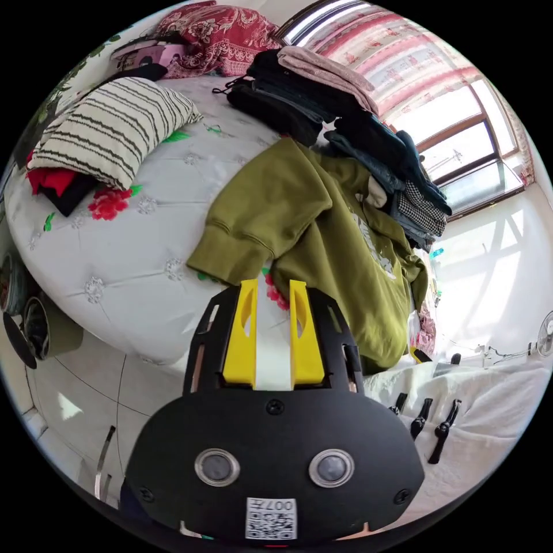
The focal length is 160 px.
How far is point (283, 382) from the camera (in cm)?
20.2
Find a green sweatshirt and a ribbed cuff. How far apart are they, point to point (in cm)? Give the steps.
Green sweatshirt: pixel (294, 206), depth ≈ 26.6 cm
Ribbed cuff: pixel (222, 256), depth ≈ 19.0 cm
Gap across the image ≈ 14.0 cm
Depth gap = 26.6 − 19.0 = 7.6 cm
Straight-line distance = √(gap across the image² + depth gap²) = √(14.0² + 7.6²) = 15.9 cm
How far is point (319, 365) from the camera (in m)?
0.065
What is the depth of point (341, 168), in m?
0.422
